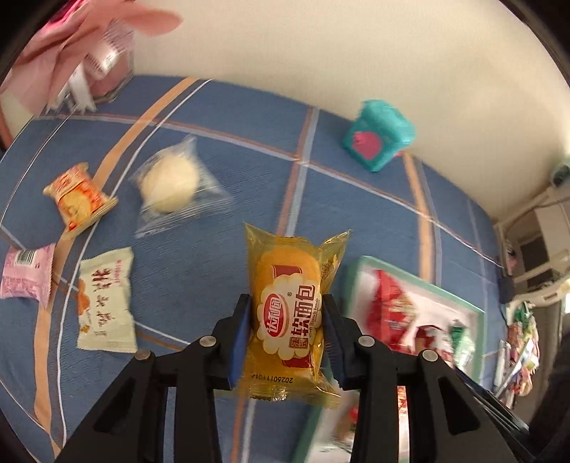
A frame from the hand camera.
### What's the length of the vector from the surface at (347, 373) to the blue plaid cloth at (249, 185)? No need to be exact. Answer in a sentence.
I'd say 8 inches.

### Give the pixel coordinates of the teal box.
(377, 141)

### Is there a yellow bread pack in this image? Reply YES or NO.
YES

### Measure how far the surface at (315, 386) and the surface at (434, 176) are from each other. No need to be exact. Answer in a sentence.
I'd say 19 inches.

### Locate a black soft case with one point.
I don't see a black soft case.

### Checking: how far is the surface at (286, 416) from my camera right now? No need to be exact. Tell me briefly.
6 inches.

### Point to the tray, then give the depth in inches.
(459, 303), 10 inches

